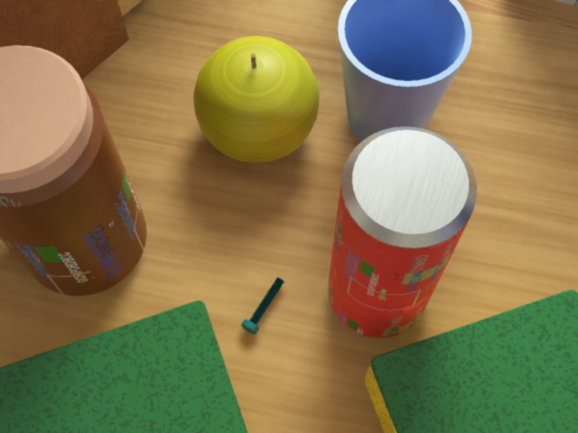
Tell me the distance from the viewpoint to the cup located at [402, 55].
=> 0.462 m
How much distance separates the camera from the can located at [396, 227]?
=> 0.305 m
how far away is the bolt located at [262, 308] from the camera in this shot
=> 0.425 m
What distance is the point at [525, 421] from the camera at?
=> 0.368 m
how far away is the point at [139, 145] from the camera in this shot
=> 0.473 m
